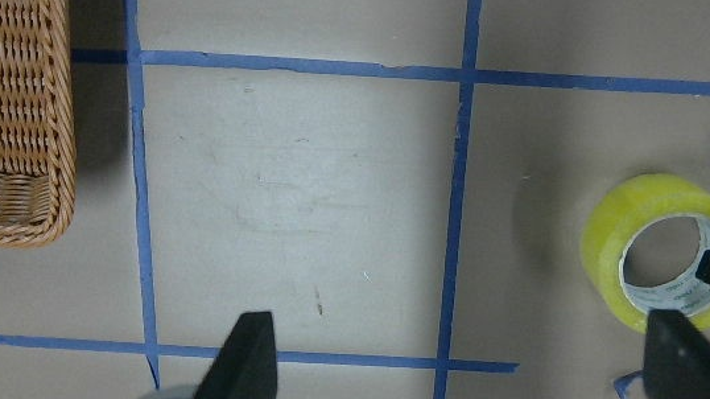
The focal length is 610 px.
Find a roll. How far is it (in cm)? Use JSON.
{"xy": [645, 200], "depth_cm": 42.5}
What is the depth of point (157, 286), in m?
0.483
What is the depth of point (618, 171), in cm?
46.2
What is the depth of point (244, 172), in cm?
46.4
